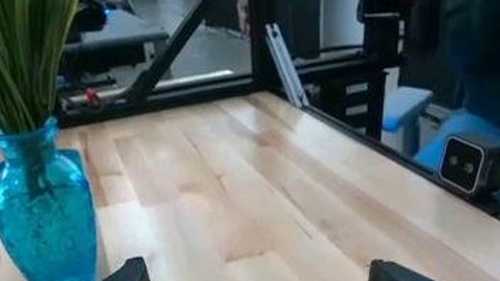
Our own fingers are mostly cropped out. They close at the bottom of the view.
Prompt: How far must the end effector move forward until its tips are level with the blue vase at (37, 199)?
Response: Something like 7.7in.

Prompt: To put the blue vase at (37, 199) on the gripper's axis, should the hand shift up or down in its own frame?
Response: The gripper should go down.

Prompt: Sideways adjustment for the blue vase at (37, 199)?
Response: 5.3in to the left, more or less.

